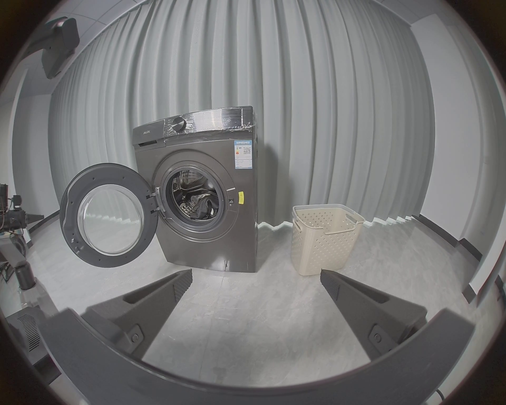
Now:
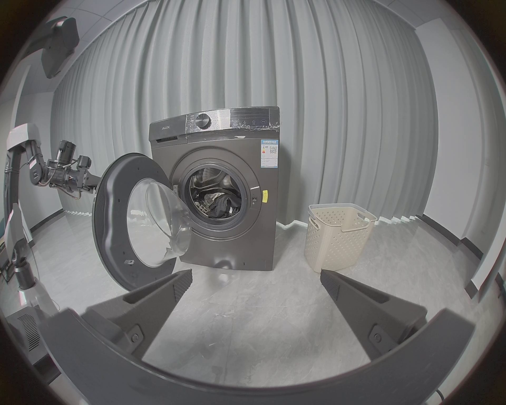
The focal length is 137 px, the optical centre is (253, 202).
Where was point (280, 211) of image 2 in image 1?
[266, 212]
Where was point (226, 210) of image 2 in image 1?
[207, 211]
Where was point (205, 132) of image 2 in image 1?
[181, 135]
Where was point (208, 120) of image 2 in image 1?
[183, 124]
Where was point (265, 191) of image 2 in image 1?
[241, 192]
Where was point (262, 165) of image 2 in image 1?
[237, 166]
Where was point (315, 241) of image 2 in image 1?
[298, 243]
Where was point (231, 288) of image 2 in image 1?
[213, 289]
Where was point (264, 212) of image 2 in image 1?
[241, 213]
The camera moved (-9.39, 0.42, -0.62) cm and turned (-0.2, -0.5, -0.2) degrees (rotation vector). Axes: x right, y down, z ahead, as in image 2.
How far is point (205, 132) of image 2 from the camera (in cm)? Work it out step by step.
In image 1: (181, 135)
Lens distortion: too large to triangulate
Depth by eye ≈ 48.7 cm
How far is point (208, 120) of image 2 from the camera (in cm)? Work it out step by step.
In image 1: (183, 124)
Lens distortion: too large to triangulate
Depth by eye ≈ 45.7 cm
